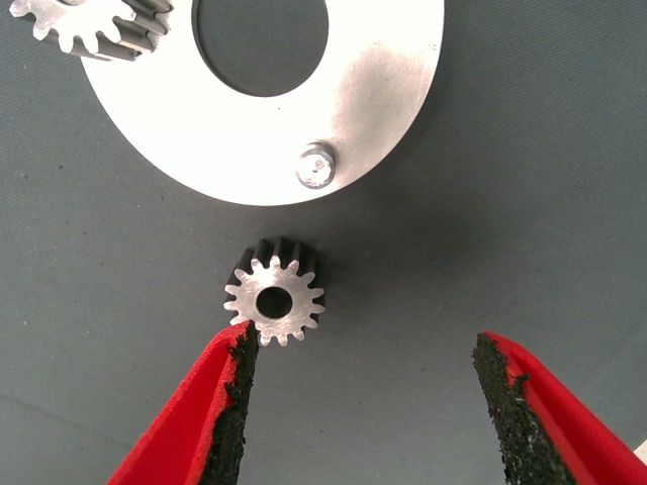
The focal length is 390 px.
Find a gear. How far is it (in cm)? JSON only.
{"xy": [268, 288], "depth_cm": 16.9}
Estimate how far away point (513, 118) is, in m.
0.163
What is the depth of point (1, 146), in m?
0.159
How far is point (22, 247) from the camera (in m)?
0.174
